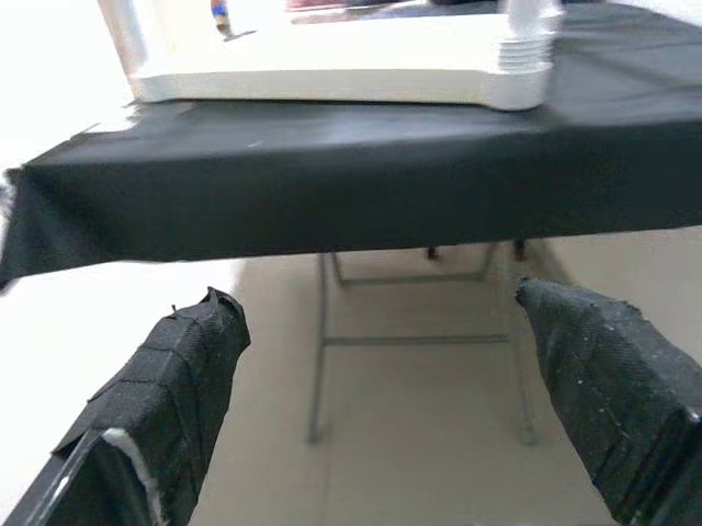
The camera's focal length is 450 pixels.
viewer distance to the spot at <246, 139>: 0.382 m
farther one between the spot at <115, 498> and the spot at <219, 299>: the spot at <219, 299>
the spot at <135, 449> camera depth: 0.062 m
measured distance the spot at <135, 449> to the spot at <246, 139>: 0.351 m
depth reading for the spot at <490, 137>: 0.348 m
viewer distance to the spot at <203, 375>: 0.081 m
